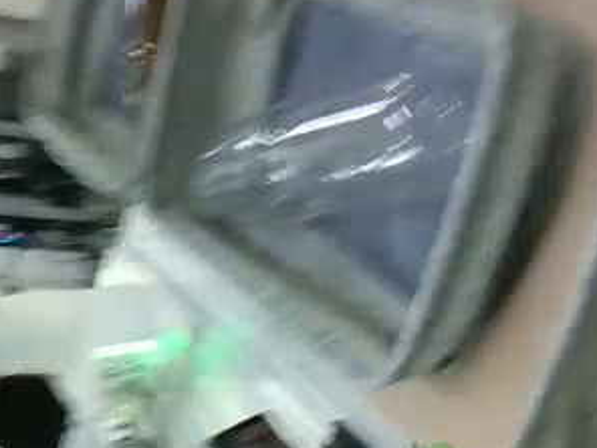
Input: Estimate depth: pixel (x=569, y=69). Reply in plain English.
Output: The camera is separated from pixel (x=569, y=69) by 39.6 centimeters.
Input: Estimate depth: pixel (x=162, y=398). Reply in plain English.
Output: The camera is separated from pixel (x=162, y=398) by 92.3 centimeters.
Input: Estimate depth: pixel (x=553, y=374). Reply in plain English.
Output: The camera is separated from pixel (x=553, y=374) by 30.7 centimeters.
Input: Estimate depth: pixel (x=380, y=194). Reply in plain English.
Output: The camera is separated from pixel (x=380, y=194) by 49.8 centimeters.
